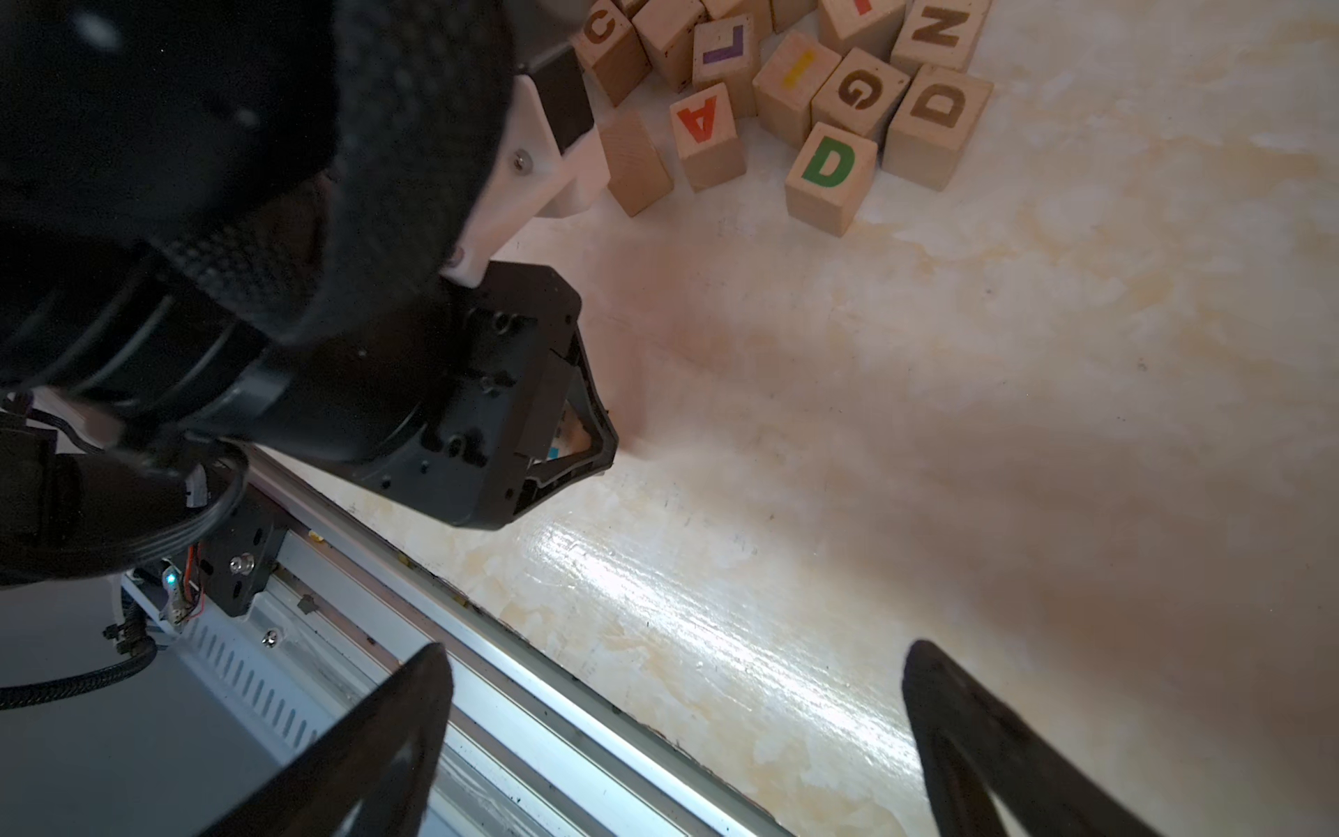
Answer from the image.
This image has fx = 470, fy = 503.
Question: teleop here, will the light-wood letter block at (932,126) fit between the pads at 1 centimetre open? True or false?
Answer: false

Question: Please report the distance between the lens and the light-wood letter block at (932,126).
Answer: Its depth is about 0.193 metres.

